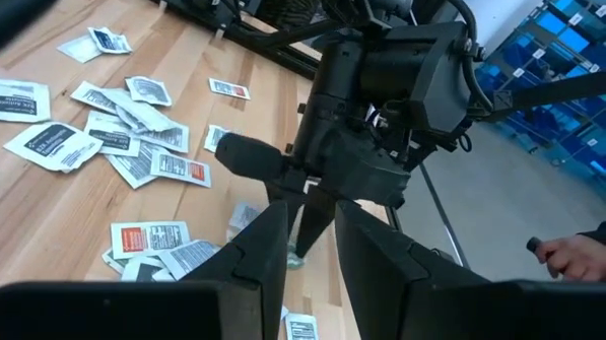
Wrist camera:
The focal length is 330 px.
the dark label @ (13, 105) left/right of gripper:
left
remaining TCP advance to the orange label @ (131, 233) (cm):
13.1
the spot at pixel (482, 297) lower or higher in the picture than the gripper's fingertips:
lower
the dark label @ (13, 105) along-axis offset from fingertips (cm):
19.5
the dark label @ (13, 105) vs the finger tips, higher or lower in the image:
higher
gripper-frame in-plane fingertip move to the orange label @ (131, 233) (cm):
13.3 to the left, 9.1 down
